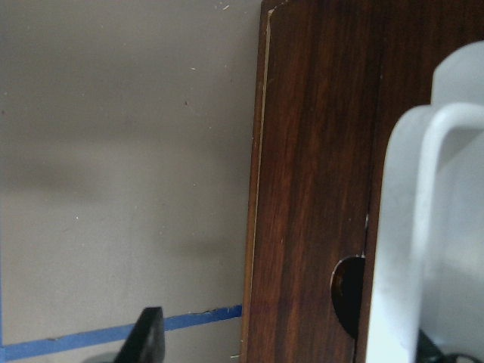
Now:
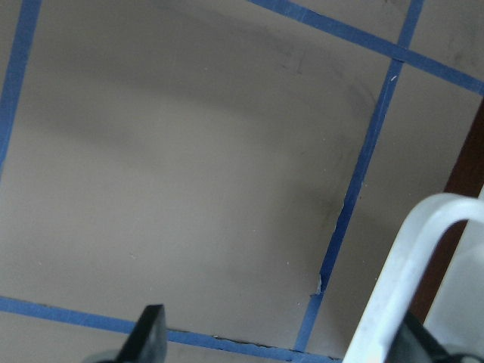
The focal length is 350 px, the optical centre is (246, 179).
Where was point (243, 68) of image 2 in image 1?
out of view
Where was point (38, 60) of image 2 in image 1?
out of view
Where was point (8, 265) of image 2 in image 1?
out of view
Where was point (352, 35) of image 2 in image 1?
out of view
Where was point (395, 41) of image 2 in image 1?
out of view
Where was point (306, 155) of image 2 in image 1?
out of view
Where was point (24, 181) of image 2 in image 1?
out of view
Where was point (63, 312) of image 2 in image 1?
out of view
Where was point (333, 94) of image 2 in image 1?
out of view
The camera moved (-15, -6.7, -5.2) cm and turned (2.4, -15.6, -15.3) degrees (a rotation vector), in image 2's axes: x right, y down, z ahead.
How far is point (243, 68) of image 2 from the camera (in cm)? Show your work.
Match in image 1: out of view, so can't triangulate
Estimated depth ≈ 23.5 cm
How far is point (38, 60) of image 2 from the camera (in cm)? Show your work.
Match in image 1: out of view, so can't triangulate
Estimated depth ≈ 21.2 cm
